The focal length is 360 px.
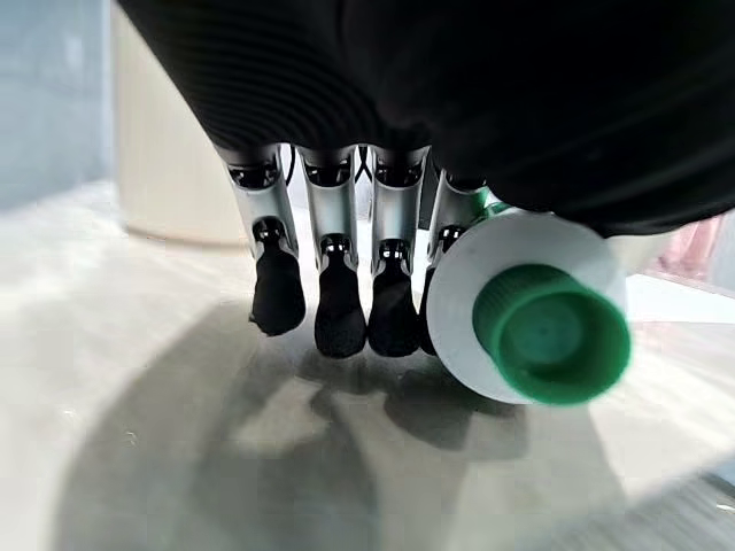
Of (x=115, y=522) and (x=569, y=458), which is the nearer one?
(x=115, y=522)

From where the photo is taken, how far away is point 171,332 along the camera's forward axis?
0.145 metres

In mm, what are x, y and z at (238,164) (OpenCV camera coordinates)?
(-43, -41, 111)

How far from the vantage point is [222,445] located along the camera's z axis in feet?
0.318

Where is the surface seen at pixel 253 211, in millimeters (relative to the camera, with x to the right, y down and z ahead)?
(-42, -29, 122)

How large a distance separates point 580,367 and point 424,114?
66 millimetres

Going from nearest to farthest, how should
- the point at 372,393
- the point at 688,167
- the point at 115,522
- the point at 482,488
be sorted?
the point at 688,167 → the point at 115,522 → the point at 482,488 → the point at 372,393

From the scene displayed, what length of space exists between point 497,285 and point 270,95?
6.4cm

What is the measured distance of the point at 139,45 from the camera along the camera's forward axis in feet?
0.767

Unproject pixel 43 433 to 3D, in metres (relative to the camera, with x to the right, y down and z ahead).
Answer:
(-0.087, 0.036, 0.093)

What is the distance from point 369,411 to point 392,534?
3.9 cm

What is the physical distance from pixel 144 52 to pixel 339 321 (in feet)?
0.800

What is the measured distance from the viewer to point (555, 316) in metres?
0.084

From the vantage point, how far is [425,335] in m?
0.128

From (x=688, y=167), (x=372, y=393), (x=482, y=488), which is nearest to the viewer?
(x=688, y=167)

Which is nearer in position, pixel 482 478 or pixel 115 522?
pixel 115 522

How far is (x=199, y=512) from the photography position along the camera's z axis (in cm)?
7.9

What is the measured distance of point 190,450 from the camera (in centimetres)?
9.4

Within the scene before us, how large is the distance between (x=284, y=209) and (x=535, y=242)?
0.275 feet

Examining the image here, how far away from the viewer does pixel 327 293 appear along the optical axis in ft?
0.457

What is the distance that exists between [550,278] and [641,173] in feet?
0.094

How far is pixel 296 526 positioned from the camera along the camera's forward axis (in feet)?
0.261

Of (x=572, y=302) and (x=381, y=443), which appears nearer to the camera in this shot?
(x=572, y=302)
